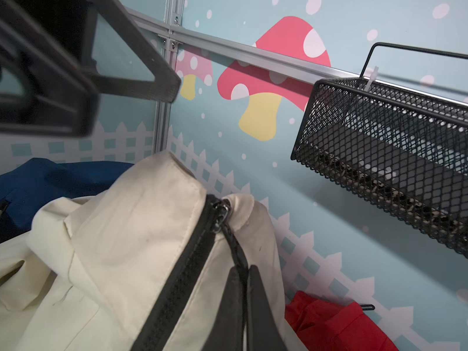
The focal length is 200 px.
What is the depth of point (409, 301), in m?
0.329
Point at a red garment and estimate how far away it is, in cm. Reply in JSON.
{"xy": [330, 327], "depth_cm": 33.7}
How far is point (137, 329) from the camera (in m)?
0.107
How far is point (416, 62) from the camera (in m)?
0.288
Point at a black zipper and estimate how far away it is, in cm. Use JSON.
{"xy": [174, 295], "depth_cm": 9.8}
